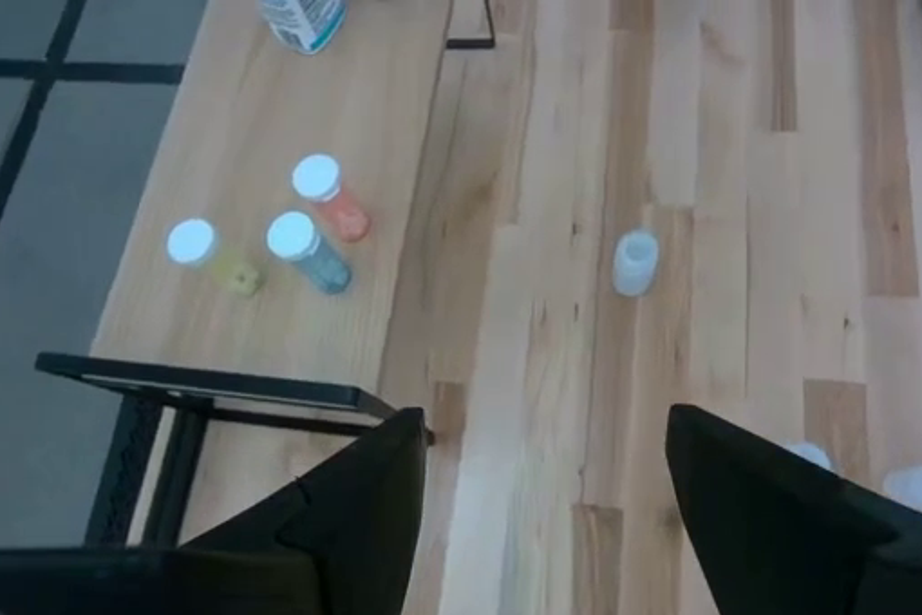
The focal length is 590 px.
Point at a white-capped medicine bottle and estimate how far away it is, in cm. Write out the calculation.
Pixel: (299, 29)
Edges: (270, 27), (338, 27)
Span in the image = 338 − 270 = 68 px
Physical span ≈ 4.8 cm
Depth = focal length × physical span / span in the image = 590 × 4.8 / 68 = 41.6 cm
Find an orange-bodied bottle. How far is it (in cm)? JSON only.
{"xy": [319, 187], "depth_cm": 32.3}
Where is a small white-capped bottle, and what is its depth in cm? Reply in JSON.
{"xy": [295, 241], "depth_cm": 31.4}
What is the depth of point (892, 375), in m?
0.452
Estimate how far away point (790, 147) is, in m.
0.522
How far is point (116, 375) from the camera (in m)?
0.336
